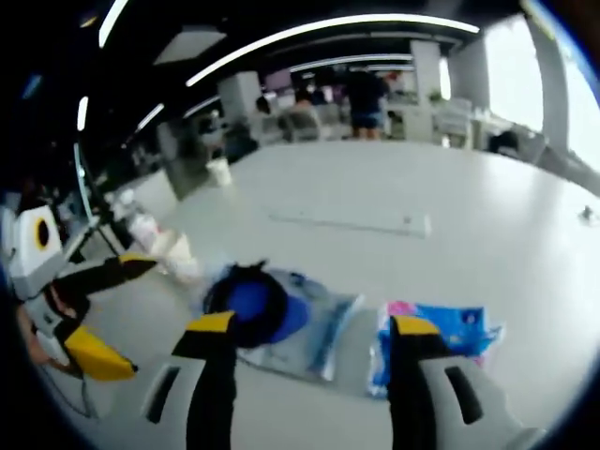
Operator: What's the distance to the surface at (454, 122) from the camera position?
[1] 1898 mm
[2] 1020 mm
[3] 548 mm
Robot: 1
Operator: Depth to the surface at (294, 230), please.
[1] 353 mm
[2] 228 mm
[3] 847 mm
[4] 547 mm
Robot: 1
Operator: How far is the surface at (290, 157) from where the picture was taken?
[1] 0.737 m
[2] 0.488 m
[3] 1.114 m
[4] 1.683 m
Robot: 1
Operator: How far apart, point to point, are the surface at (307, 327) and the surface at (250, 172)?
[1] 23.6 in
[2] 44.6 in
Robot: 1
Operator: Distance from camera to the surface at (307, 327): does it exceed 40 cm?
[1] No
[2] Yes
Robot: 1
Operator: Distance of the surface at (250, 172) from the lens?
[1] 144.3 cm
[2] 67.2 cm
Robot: 2
